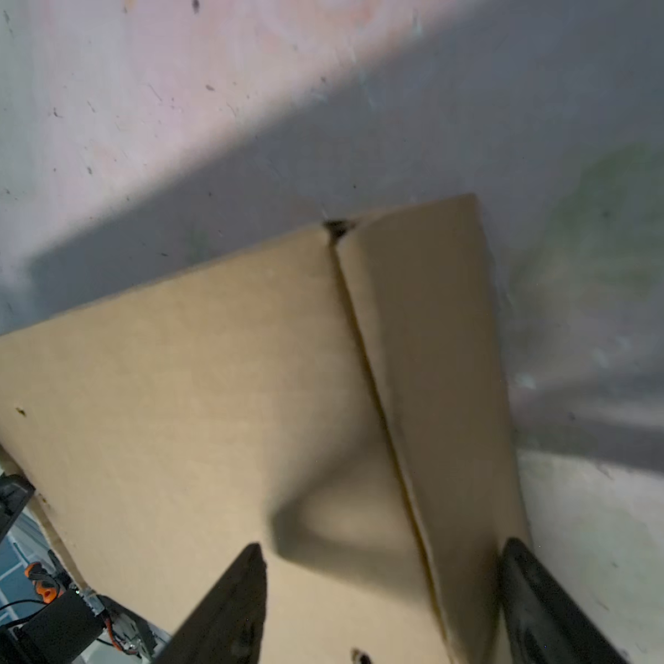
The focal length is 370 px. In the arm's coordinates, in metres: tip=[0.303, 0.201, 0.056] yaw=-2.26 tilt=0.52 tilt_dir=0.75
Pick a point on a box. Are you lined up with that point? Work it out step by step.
Box: at (274, 399)
Where the gripper would land: (375, 557)
Gap right in the image ~ -0.019 m
Gap up in the image ~ 0.042 m
Image right, in the arm's axes = (cos(yaw), sin(yaw)) = (cos(-2.26), sin(-2.26)) = (-0.636, -0.772)
Image up, in the arm's axes = (-sin(yaw), cos(yaw)) = (0.772, -0.636)
Move = gap right * image right + gap up * image up = -0.019 * (-0.636, -0.772) + 0.042 * (0.772, -0.636) = (0.045, -0.012) m
New position = tip + move = (0.303, 0.201) + (0.045, -0.012) = (0.348, 0.189) m
Length of the move = sqrt(0.045**2 + (-0.012)**2) = 0.047 m
Lined up (within 0.02 m)? 0.047 >= 0.02, so no
